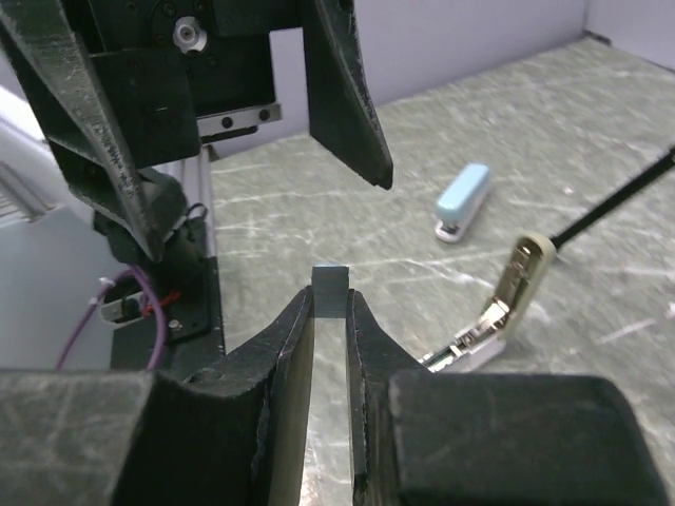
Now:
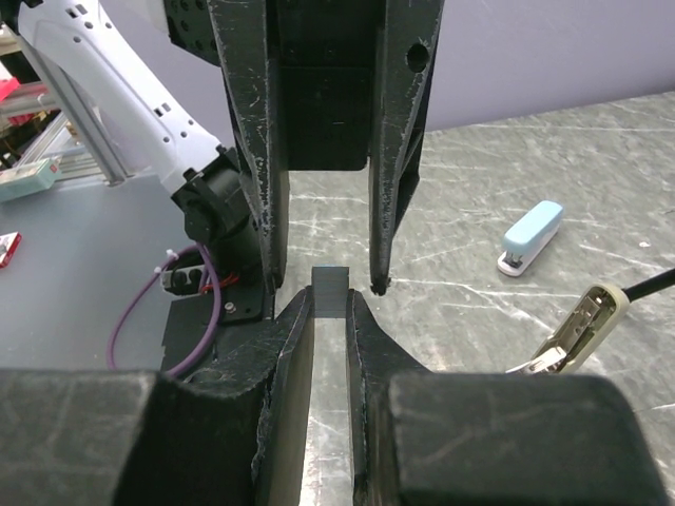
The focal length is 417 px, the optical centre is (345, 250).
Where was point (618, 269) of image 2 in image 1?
[548, 218]
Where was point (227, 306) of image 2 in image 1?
[171, 324]
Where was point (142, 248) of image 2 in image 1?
[75, 280]
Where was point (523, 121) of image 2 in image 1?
[443, 91]
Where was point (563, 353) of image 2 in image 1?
[505, 307]
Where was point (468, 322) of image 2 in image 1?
[416, 294]
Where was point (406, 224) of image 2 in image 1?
[344, 209]
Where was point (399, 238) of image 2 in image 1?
[338, 225]
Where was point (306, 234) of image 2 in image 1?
[244, 237]
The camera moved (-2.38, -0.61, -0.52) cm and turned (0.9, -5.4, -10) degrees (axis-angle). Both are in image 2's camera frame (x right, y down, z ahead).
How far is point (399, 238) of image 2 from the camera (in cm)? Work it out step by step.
In image 1: (338, 225)
Lens distortion: small
With the camera's turn undone = (338, 225) rotated by (-0.9, 5.4, 10) degrees = (381, 234)
Parallax in x = 381 - 399 = -18 px
Pixels from centre = 381 - 345 = 36 px
Depth = (focal length * move right - pixels from centre * move ahead) / parallax = (417 * (-2.38) - 36 * (-0.52)) / (-18) = (-992.46 - (-18.72)) / (-18) = -973.74 / (-18) = 54.1 cm
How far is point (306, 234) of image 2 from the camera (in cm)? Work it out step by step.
In image 1: (244, 237)
Lens distortion: small
With the camera's turn undone = (244, 237) rotated by (-0.9, 5.4, 10) degrees = (288, 230)
Parallax in x = 288 - 306 = -18 px
Pixels from centre = 288 - 345 = -57 px
Depth = (focal length * move right - pixels from centre * move ahead) / parallax = (417 * (-2.38) - (-57) * (-0.52)) / (-18) = (-992.46 - 29.64) / (-18) = -1022.1 / (-18) = 56.8 cm
